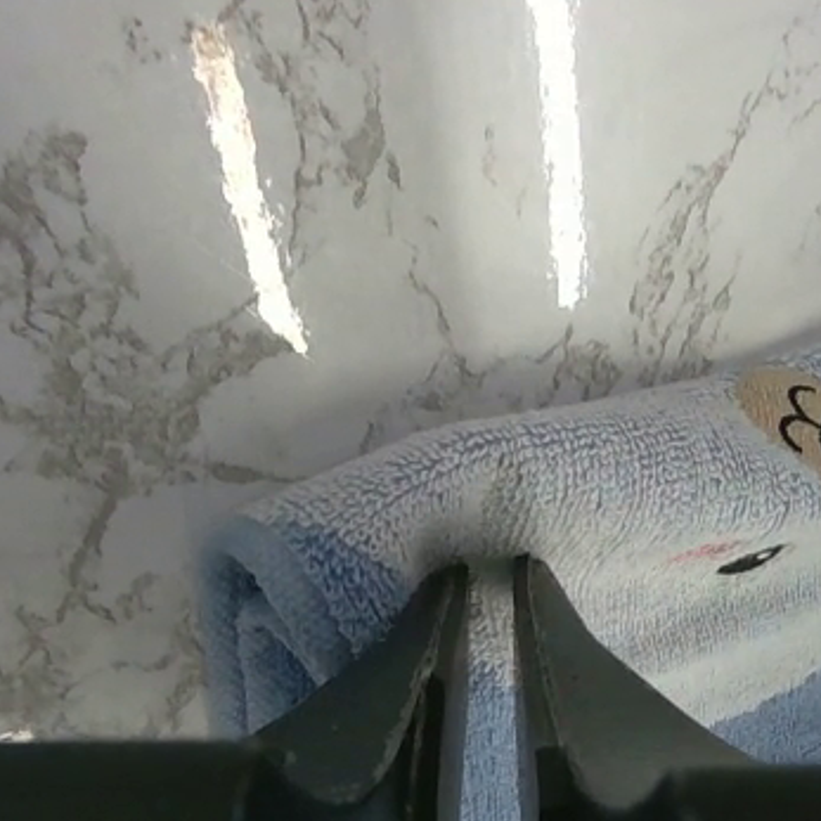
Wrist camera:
What's the distance between the gripper's fingertips and the light blue terry towel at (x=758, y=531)?

4.9 cm

